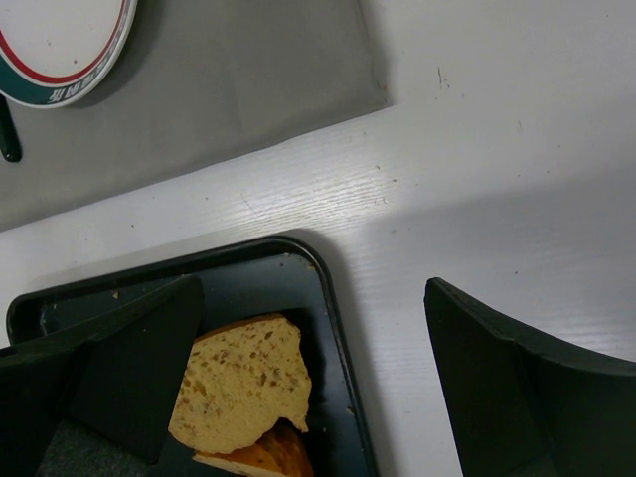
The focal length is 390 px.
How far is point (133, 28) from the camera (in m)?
0.294
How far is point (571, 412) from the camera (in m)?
0.057
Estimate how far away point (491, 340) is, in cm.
8.6
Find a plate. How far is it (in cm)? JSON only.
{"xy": [61, 45], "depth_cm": 31.7}
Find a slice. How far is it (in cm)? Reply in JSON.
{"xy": [245, 380], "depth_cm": 27.4}
